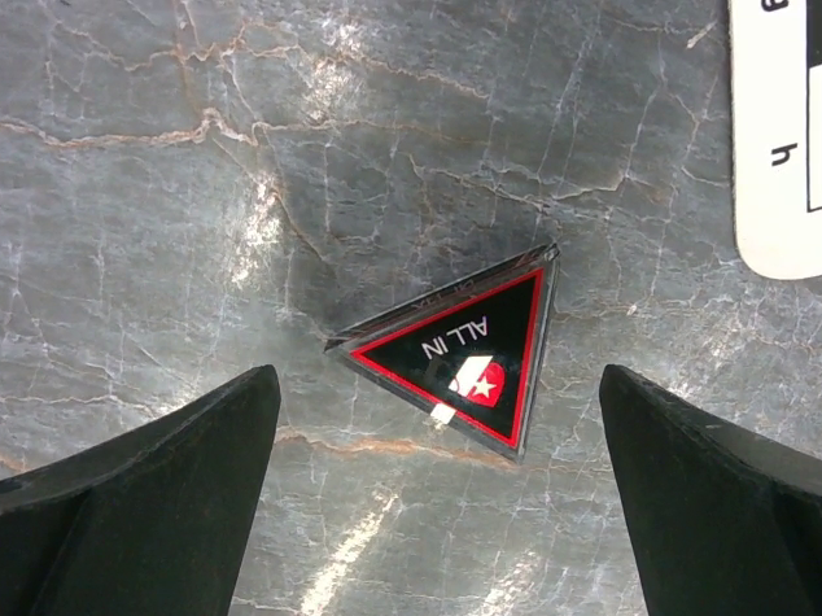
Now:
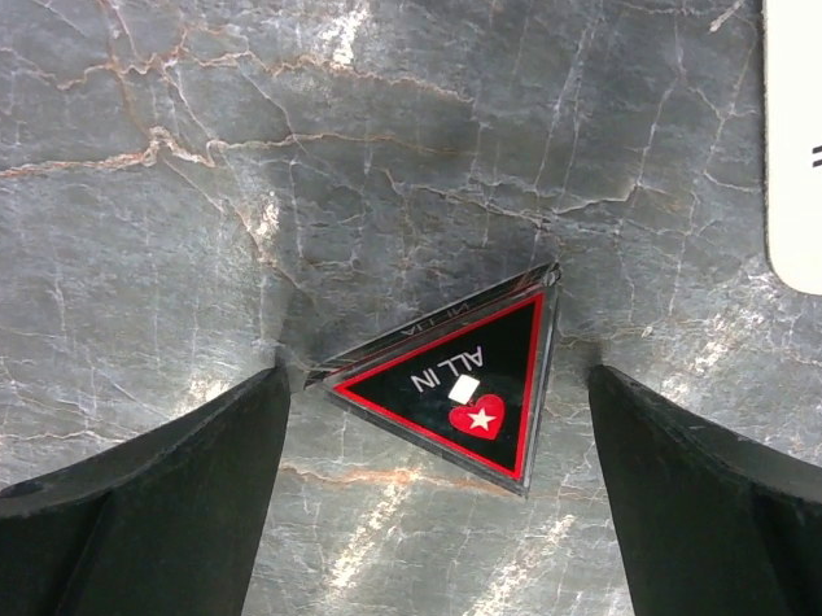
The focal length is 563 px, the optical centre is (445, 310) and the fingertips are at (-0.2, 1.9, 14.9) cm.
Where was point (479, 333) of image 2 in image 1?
[484, 305]
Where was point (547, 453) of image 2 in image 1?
[540, 425]
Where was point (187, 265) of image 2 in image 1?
[223, 235]
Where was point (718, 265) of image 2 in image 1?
[694, 250]
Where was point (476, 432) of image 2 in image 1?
[478, 399]
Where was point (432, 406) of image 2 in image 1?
[439, 373]
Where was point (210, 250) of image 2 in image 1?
[246, 222]
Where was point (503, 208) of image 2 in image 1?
[510, 192]
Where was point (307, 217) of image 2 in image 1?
[337, 194]
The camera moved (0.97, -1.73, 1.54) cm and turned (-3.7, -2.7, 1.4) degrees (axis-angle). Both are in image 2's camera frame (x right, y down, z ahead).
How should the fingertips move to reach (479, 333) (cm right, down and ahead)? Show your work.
Match in image 1: (484, 305)
Lens distortion: small
With the camera's turn undone = (484, 305) rotated by (3.7, 2.7, -1.4) degrees = (510, 267)
Parallax in y = 267 - 333 = -66 px
Pixels from centre = 267 - 310 = -43 px
Depth = (focal length * move down - pixels from centre * move ahead) / parallax = (563 * (-1.73) - (-43) * 1.54) / (-66) = (-973.99 - (-66.22)) / (-66) = -907.77 / (-66) = 13.8 cm
Right of the camera = (x - centre x) * depth / focal length = (479 - 445) * 13.8 / 563 = 0.8 cm
Down from the camera = (y - centre y) * depth / focal length = (333 - 310) * 13.8 / 563 = 0.6 cm
Offset = (right, down, depth) - fingertips = (0.8, 0.6, 13.8) - (-0.2, 1.9, 14.9) = (1.0, -1.3, -1.1) cm
Between the fingers? maybe
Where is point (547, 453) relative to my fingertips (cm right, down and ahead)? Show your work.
Match in image 1: (540, 425)
Lens distortion: small
With the camera's turn undone = (540, 425) rotated by (3.7, 2.7, -1.4) degrees = (569, 386)
Parallax in y = 386 - 453 = -67 px
Pixels from centre = 386 - 310 = 76 px
Depth = (focal length * move down - pixels from centre * move ahead) / parallax = (563 * (-1.73) - 76 * 1.54) / (-67) = (-973.99 - 117.04) / (-67) = -1091.03 / (-67) = 16.3 cm
Right of the camera = (x - centre x) * depth / focal length = (547 - 445) * 16.3 / 563 = 3.0 cm
Down from the camera = (y - centre y) * depth / focal length = (453 - 310) * 16.3 / 563 = 4.1 cm
Offset = (right, down, depth) - fingertips = (3.0, 4.1, 16.3) - (-0.2, 1.9, 14.9) = (3.2, 2.2, 1.4) cm
Between the fingers? no
